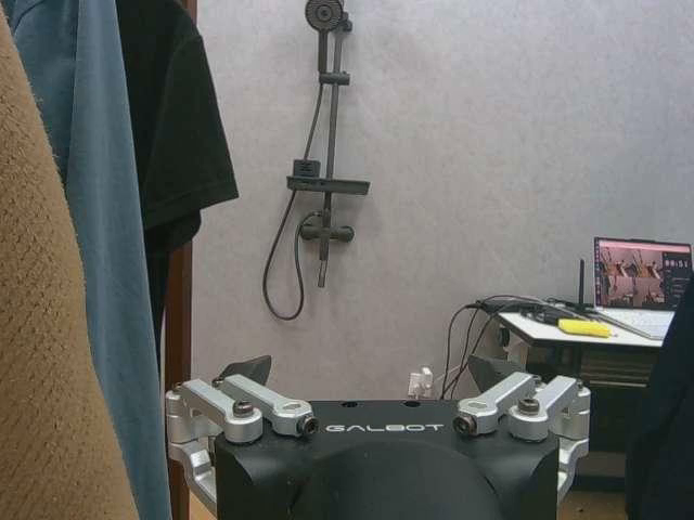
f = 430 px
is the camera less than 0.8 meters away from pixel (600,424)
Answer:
No
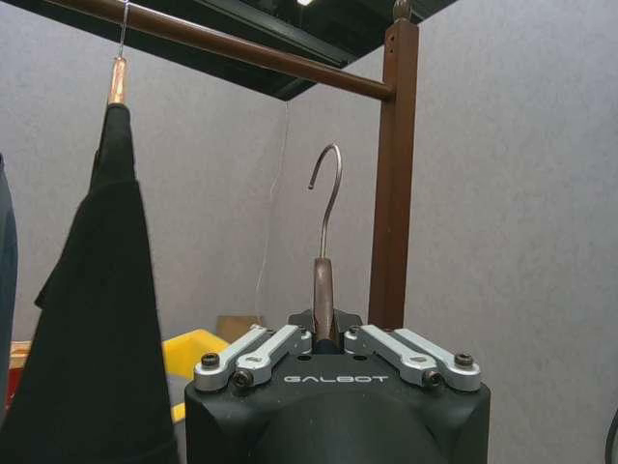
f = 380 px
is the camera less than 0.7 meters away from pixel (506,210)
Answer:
No
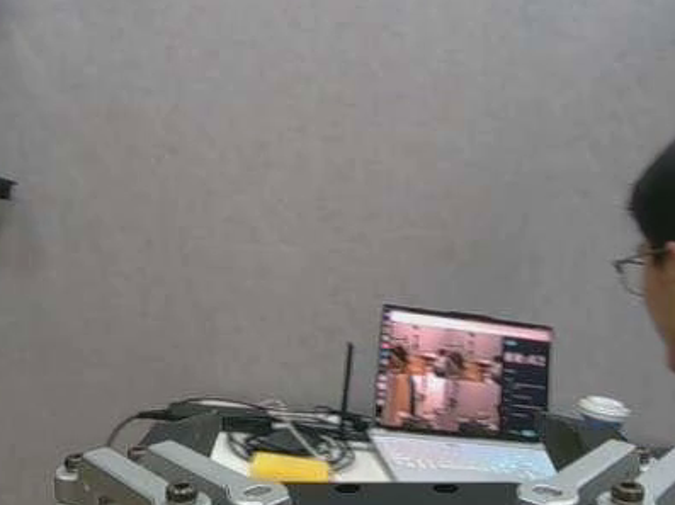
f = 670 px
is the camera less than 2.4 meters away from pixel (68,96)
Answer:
Yes
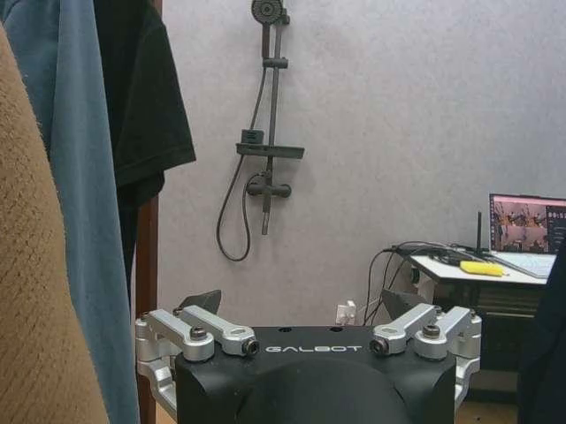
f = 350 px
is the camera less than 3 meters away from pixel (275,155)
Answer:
Yes
